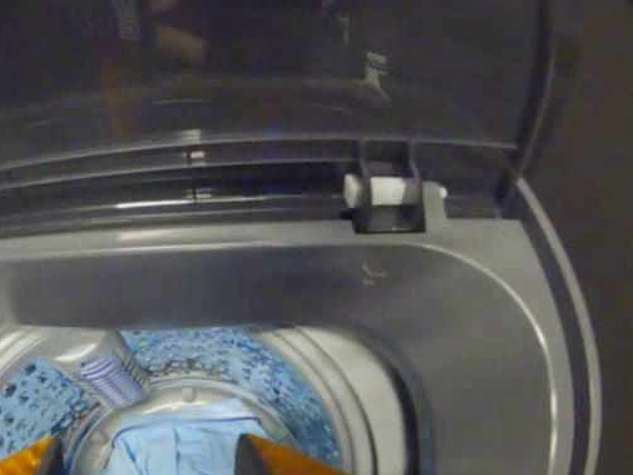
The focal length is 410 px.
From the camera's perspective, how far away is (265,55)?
129 millimetres

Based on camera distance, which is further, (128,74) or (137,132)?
(137,132)

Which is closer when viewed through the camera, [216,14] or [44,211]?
[216,14]

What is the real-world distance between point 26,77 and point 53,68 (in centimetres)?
1.0

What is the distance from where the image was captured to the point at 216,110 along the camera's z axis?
143mm

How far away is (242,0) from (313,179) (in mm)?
87

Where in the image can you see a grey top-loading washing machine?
[468,342]

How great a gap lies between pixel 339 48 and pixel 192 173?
0.083 meters

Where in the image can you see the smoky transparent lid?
[115, 30]

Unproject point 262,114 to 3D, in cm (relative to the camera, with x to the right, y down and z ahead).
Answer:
(-1.7, -5.3, 15.0)

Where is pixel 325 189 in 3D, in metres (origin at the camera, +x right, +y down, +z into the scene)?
(0.004, -0.023, 0.172)

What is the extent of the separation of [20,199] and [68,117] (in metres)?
0.055

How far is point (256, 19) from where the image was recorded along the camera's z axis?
11.6cm

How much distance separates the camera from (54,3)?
8.7 cm

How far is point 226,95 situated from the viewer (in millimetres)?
139

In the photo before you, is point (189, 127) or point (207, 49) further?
point (189, 127)

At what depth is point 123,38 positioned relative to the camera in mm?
108

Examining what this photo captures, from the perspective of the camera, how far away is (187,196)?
0.164 metres

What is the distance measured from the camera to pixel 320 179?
0.567ft
